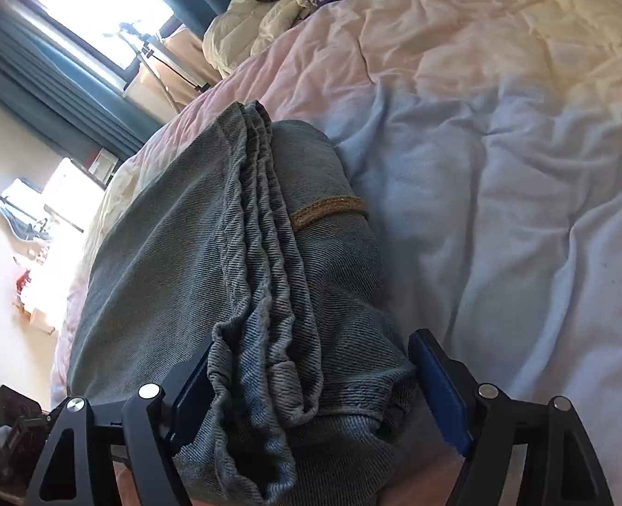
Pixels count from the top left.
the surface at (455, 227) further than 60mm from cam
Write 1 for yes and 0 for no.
1
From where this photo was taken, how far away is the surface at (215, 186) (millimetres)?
That's 160mm.
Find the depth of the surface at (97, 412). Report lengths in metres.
Maybe 0.058m.
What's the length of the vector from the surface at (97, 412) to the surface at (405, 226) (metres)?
Looks like 0.164m.
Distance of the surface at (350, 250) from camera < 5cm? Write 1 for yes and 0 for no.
0
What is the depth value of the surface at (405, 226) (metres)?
Roughly 0.152m.
